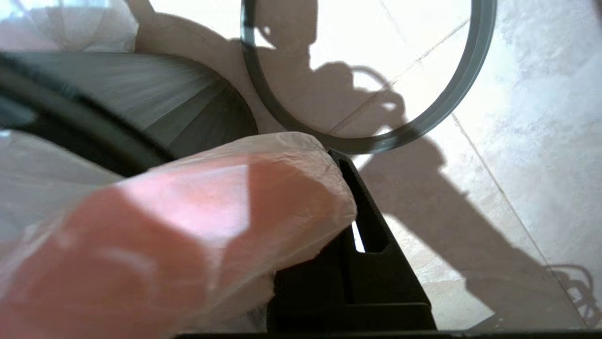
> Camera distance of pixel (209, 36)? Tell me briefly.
The camera is 11.9 in from pixel (209, 36).
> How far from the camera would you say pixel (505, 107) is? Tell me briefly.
I'd estimate 14.2 in.
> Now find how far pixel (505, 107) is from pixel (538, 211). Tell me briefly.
Estimated: 7.0 in.
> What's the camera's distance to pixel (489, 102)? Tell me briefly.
The camera is 14.0 in from pixel (489, 102).
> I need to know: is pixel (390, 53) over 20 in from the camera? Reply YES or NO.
NO
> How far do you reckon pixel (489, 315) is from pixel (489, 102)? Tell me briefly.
roughly 14.9 in
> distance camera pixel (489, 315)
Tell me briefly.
20.4 in, roughly.
